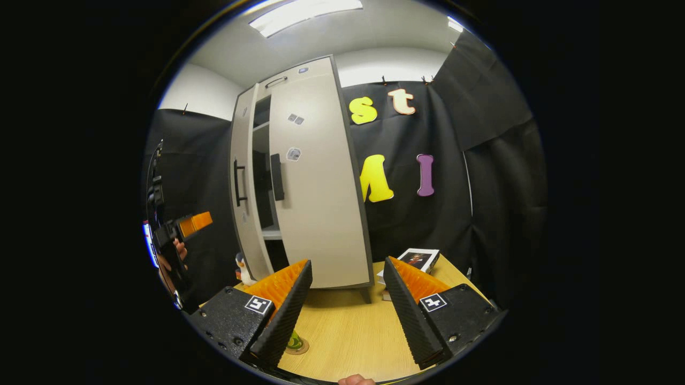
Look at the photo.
[request] What is the range offset of the point at <440, 225> behind the point at <308, 267> (cm)? A rough figure will do.
[reply] approximately 83 cm
[request] Distance from the point at <308, 267> to the point at <389, 227> (cm)? A rough figure will do.
[reply] approximately 91 cm
[request] which is nearer, the point at <339, 252> or the point at <389, 227>
[reply] the point at <339, 252>
[request] Checking: how far is the point at <322, 230> from my camera right now (cm)? A rough figure will do.
[reply] approximately 42 cm
[request] Estimate depth: the point at <454, 208>. Measure in cm. A rough figure will do.
[reply] approximately 94 cm
[request] How far do you reckon the point at <432, 253> is from the point at <454, 208> (cm)? A rough figure will do.
[reply] approximately 61 cm
[request] depth of the point at <432, 253>
Measure in cm. A rough figure will do.
[reply] approximately 56 cm
